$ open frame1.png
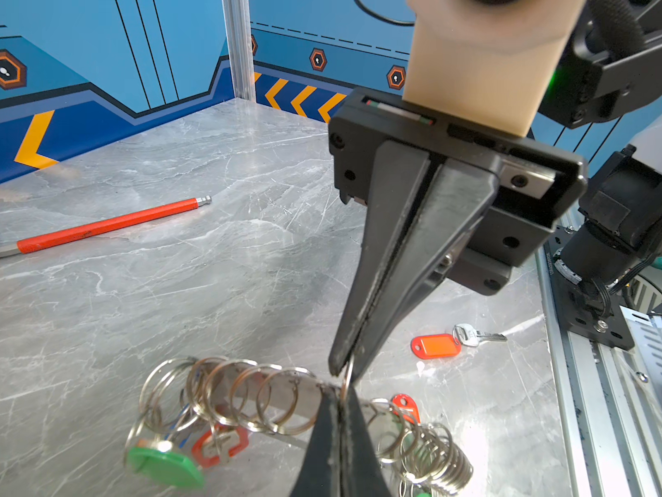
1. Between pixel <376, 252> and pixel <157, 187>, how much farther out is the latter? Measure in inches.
12.6
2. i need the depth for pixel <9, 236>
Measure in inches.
12.9
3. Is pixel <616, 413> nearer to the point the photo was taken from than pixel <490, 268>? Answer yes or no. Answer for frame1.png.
no
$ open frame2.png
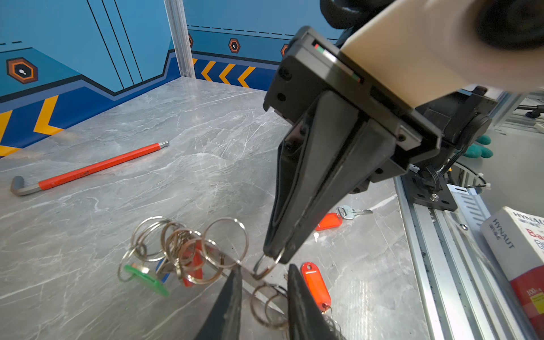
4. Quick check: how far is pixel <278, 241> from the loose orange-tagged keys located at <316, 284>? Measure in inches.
6.3
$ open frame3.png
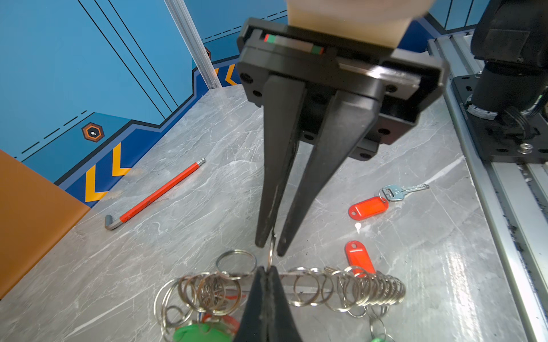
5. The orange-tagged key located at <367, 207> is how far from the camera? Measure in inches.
9.8
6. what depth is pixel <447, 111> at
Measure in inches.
12.5
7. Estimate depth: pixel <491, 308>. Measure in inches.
6.4
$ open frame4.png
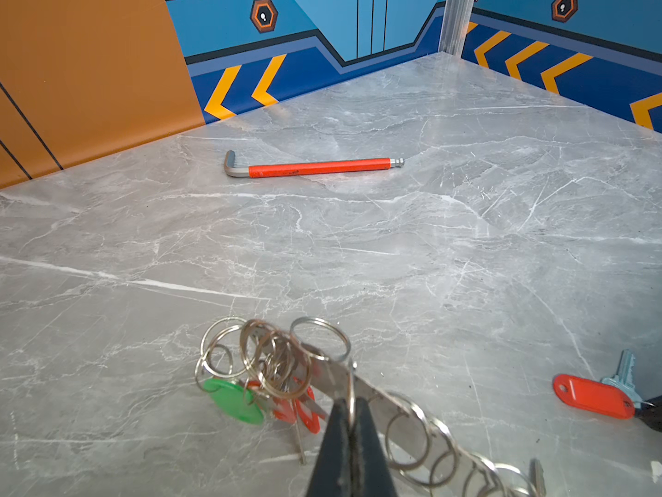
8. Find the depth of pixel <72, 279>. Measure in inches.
12.0
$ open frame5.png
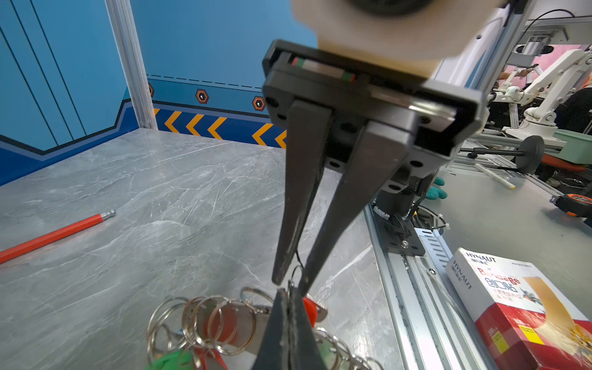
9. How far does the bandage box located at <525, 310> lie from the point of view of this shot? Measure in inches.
9.1
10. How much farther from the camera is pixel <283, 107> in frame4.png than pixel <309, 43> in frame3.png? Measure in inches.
16.6
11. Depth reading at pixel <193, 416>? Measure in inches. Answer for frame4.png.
8.9
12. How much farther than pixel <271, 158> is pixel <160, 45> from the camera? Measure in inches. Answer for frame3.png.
21.4
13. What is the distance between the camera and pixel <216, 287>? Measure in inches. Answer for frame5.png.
10.6
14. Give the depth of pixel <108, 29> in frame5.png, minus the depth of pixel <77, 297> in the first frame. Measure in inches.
12.1
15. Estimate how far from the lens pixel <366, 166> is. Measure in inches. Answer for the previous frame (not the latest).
15.4
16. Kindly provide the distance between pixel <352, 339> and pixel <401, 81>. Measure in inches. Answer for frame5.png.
10.1
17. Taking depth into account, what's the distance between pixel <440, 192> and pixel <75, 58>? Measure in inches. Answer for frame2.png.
32.2
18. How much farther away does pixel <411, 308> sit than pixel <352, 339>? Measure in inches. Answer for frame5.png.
1.5
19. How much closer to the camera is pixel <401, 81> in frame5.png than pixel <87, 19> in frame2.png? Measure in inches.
14.7
